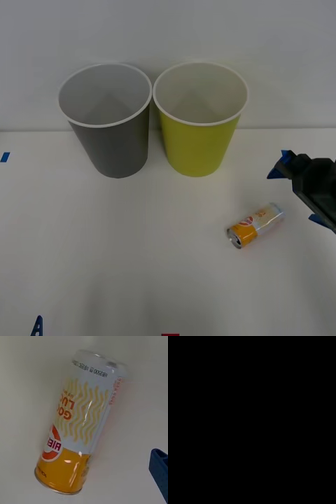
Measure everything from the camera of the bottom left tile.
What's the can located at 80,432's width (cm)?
Approximately 4.5 cm.
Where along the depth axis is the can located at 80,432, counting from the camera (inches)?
Approximately 10.1 in.
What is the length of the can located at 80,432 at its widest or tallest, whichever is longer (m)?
Approximately 0.132 m.
